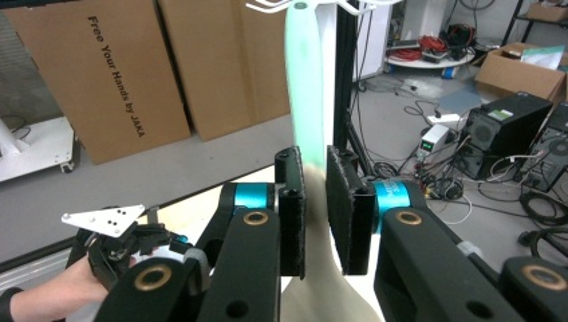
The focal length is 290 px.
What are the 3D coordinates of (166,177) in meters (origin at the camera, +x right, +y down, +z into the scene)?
(-0.676, 0.099, 1.684)

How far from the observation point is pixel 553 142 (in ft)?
4.198

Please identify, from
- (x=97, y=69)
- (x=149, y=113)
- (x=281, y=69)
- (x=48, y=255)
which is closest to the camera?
(x=48, y=255)

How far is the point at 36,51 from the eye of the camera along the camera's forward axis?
138.2 cm

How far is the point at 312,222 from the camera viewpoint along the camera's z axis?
10.9cm

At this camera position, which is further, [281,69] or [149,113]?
[281,69]

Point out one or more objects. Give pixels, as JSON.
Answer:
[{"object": "hooks", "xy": [267, 11]}, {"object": "handle", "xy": [304, 87]}]

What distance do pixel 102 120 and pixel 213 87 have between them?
66.6 centimetres

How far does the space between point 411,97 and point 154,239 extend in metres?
2.250

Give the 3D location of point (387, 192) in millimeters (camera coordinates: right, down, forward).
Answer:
(29, 9, 81)

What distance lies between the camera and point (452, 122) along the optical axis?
1.884 meters

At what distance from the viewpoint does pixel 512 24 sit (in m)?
2.333

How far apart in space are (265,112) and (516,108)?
1423mm

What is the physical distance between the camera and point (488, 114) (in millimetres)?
1356

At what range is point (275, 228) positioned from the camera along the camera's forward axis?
65mm

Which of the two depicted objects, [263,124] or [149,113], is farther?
[263,124]

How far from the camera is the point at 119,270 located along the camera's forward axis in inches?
15.34

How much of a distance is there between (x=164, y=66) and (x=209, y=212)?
136.6 cm
